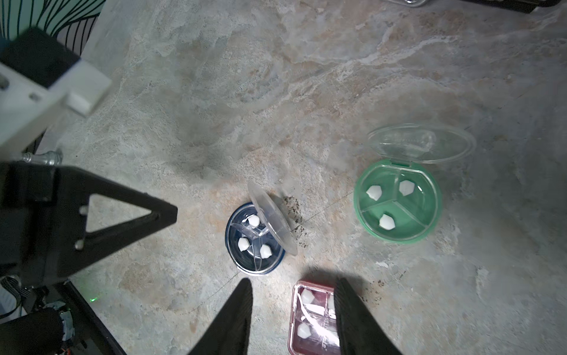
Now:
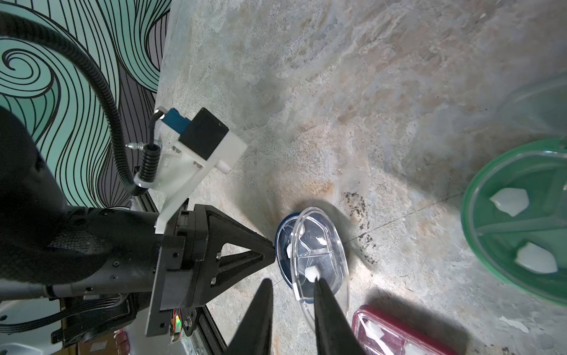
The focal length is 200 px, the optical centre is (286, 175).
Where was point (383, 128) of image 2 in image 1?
[309, 151]
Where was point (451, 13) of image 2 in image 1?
[342, 89]
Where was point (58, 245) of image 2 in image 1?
moved
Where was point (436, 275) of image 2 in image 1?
[344, 246]
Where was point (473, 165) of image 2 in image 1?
[357, 174]
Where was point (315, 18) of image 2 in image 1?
[262, 70]
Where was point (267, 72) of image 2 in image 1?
[218, 100]
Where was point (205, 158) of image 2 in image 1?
moved
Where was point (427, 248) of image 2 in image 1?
[338, 228]
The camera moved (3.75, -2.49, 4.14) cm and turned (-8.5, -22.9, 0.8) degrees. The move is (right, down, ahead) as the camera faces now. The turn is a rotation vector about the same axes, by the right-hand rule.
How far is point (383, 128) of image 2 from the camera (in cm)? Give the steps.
In image 1: (309, 151)
Lens distortion: small
Corrected for the turn = (309, 151) rotated by (8.5, 22.9, -0.8) degrees = (401, 113)
Parallax in x = 401 - 383 = 18 px
Pixels from centre = 401 - 286 = 115 px
Depth = (focal length · move right - pixels from centre · move ahead) / parallax = (200 · 3.75 - 115 · 4.14) / 18 = (750 - 476.1) / 18 = 273.9 / 18 = 15.2 cm
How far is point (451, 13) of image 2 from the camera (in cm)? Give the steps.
In image 1: (342, 89)
Lens distortion: small, but non-square pixels can throw off triangulation
Depth by eye ≈ 12.8 cm
